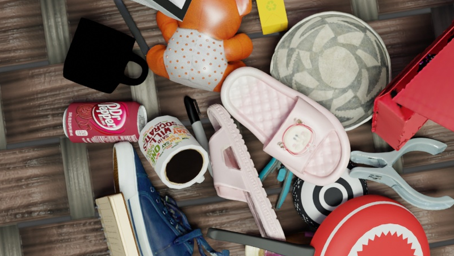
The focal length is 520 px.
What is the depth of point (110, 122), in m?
0.777
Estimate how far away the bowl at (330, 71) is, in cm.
79.5
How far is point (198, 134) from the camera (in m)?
0.825
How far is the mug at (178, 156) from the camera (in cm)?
79.1
